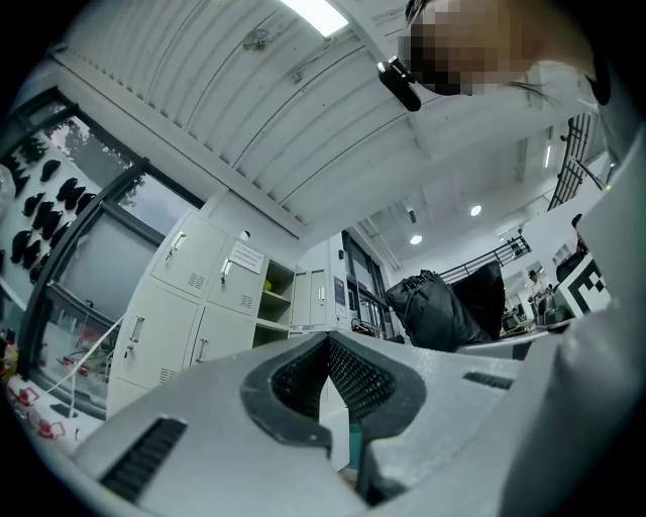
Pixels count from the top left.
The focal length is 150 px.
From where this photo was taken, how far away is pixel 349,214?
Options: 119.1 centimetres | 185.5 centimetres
185.5 centimetres
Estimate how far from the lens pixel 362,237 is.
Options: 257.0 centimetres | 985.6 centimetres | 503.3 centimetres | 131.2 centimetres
503.3 centimetres
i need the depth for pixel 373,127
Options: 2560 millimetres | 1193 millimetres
1193 millimetres
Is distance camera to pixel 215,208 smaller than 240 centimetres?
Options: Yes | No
Yes
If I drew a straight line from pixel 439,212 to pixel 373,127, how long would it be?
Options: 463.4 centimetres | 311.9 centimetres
463.4 centimetres
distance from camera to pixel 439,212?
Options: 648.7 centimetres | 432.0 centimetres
432.0 centimetres
